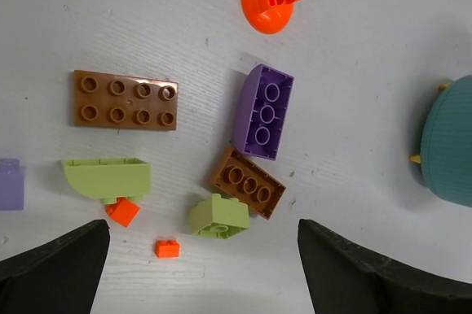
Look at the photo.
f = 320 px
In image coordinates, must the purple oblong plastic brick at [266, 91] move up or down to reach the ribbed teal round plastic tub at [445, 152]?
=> down
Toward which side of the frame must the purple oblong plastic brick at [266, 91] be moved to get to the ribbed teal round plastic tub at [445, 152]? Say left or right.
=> right
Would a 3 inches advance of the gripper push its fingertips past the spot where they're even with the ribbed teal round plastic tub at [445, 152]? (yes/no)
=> No
